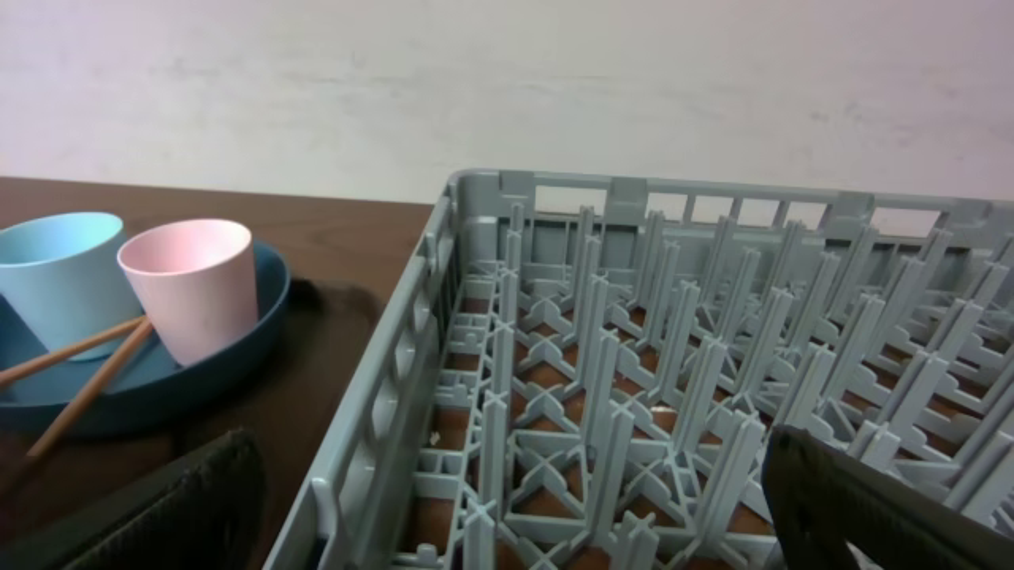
Input: Looking at the pink cup seen at [181, 284], how wide is it? Tell me briefly.
Output: Maybe 2.7 inches.
Input: Report the depth value at the pink cup seen at [181, 284]. Answer in a sentence.
Output: It's 11.5 inches away.
Input: what is distance between the blue plate seen at [156, 390] and the pink cup seen at [181, 284]
Tell me briefly.
Output: Around 2.4 inches, point to point.
Input: Can you tell how far the blue plate seen at [156, 390] is from the camera? Tell me briefly.
Output: Estimated at 11.0 inches.
